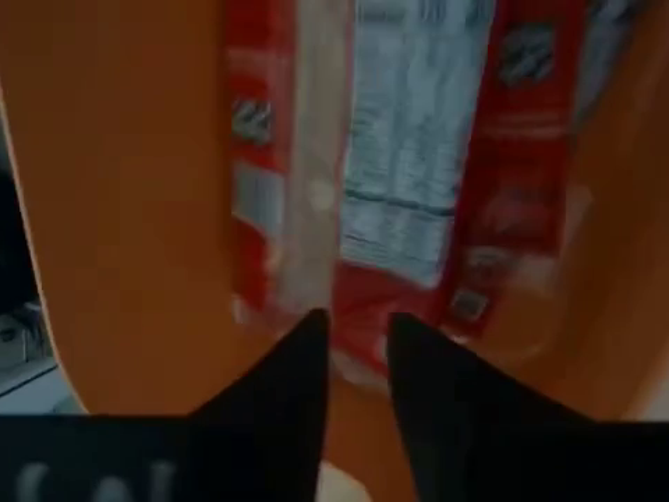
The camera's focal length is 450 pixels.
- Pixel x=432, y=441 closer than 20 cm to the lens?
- Yes
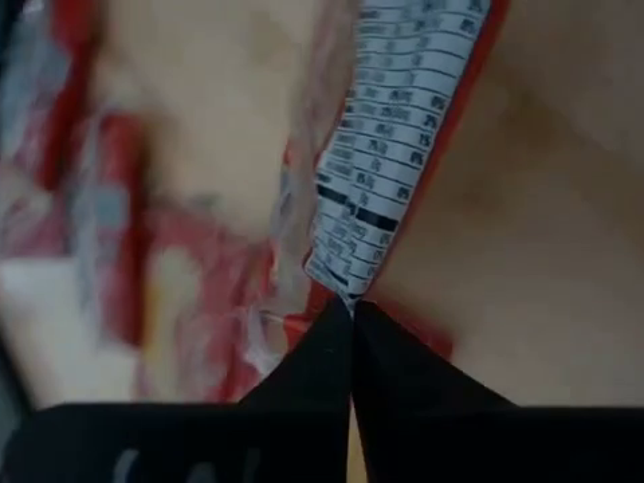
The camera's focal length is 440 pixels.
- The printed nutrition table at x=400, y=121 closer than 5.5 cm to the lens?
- No
